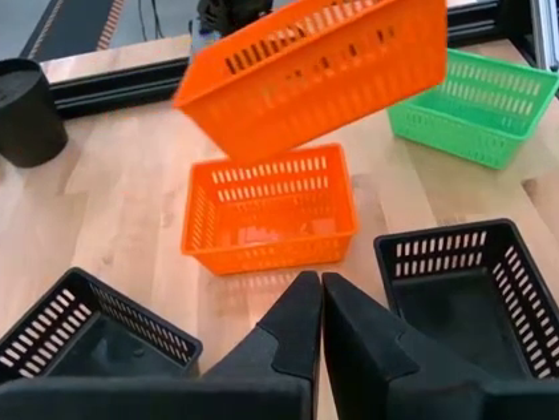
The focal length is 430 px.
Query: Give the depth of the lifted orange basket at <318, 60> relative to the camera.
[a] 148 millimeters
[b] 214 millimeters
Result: b
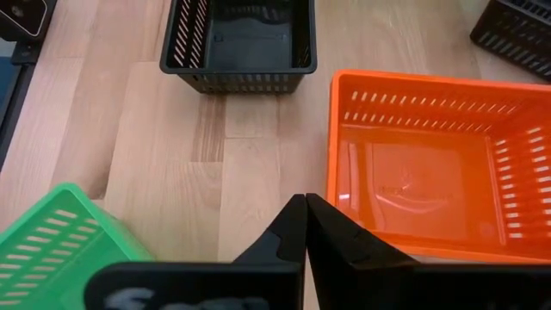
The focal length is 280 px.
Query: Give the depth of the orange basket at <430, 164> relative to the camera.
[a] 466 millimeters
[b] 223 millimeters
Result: b
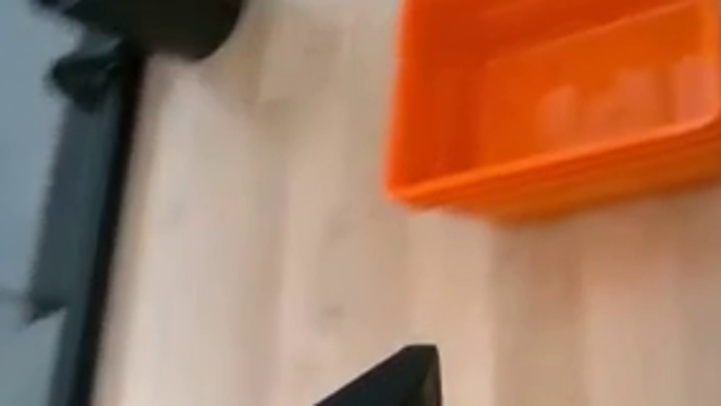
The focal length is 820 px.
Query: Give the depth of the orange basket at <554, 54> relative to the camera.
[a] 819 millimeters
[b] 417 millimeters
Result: b
